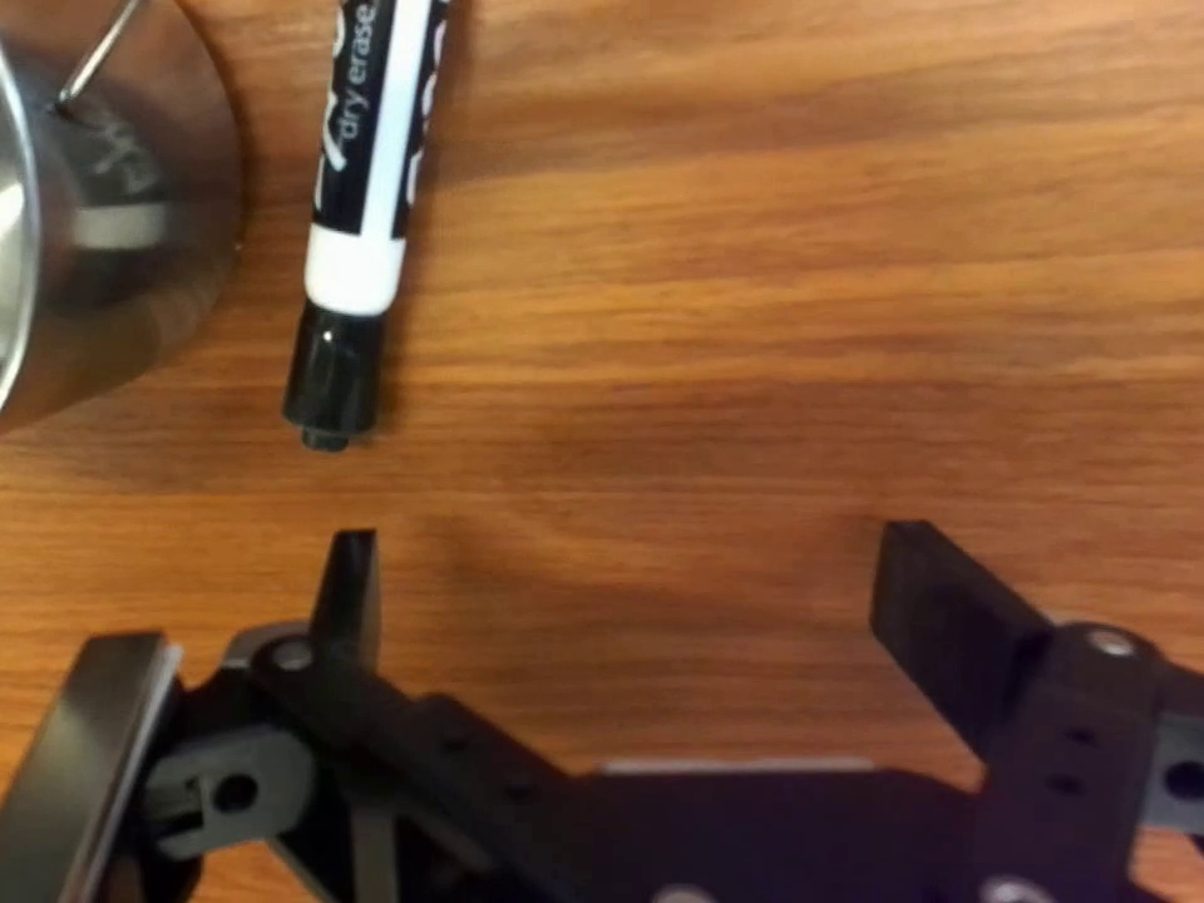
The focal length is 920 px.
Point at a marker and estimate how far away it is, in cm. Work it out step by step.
Pixel: (351, 271)
Endpoints: (314, 215), (407, 228)
Span in pixels = sqrt((407 - 314)^2 + (228 - 215)^2) = 94 px
Real span ≈ 1.7 cm
Depth = focal length * real span / span in pixels = 920 * 1.7 / 94 = 16.6 cm
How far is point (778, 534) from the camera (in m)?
0.18
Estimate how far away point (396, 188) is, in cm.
16.5
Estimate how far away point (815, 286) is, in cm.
16.4
